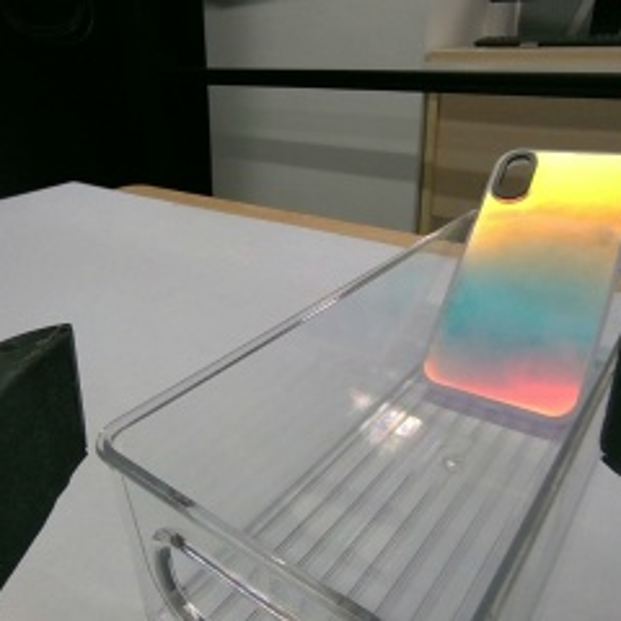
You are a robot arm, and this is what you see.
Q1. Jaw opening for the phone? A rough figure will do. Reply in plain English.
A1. That'd be about 0.07 m.

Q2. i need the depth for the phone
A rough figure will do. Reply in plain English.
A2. Its depth is about 0.26 m.

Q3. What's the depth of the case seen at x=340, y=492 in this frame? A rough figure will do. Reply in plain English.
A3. The depth is 0.22 m.

